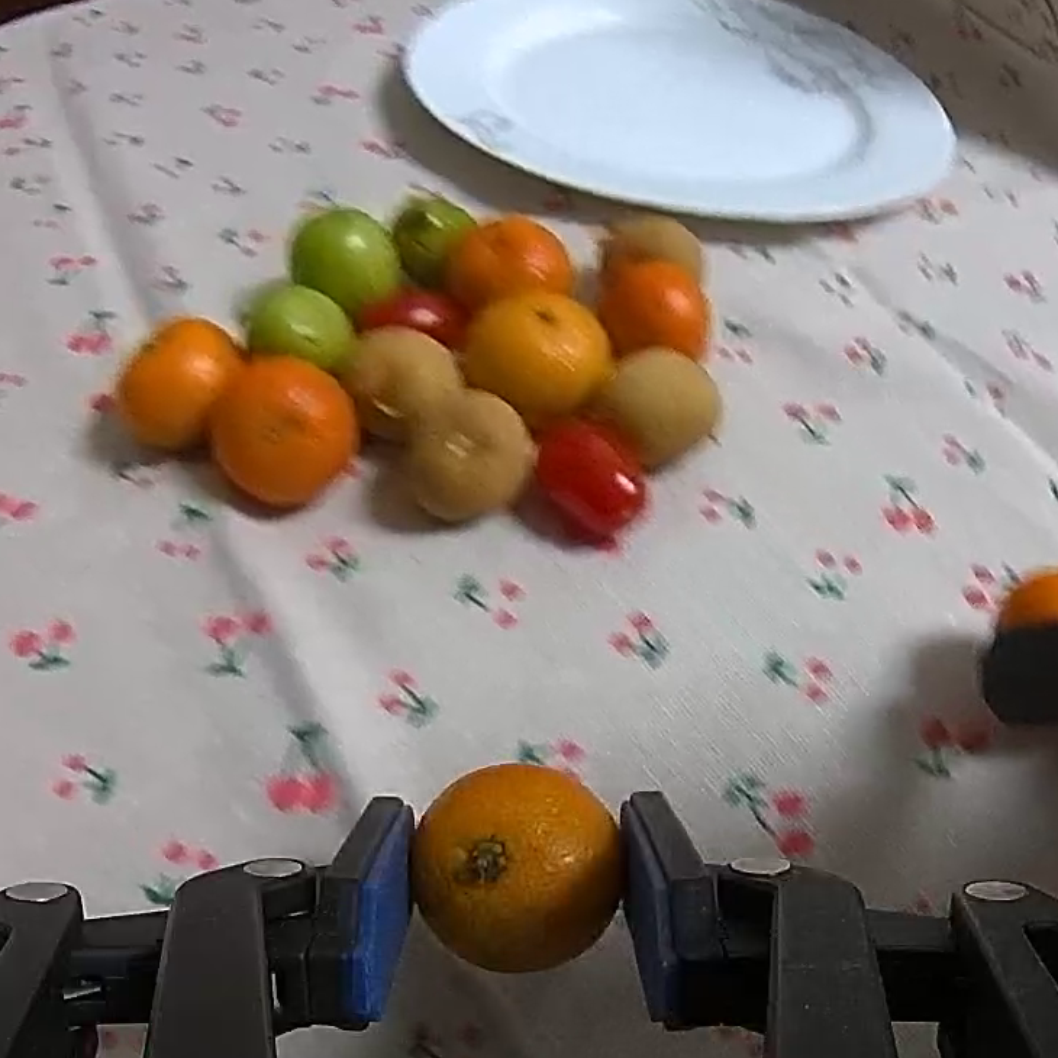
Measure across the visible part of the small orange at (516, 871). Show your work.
Physical size ~ 2.8 cm
Edge pixels: (516, 764), (516, 971)
Apparent size = 971 - 764 = 207 px
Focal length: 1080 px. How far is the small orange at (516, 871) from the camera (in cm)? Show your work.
Distance = focal length * physical size / apparent size = 1080 * 2.8 / 207 = 14.6 cm
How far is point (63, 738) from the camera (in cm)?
20.2
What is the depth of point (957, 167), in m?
0.367
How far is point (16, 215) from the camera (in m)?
0.319
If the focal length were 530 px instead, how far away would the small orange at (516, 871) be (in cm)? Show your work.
Distance = focal length * physical size / apparent size = 530 * 2.8 / 207 = 7.2 cm
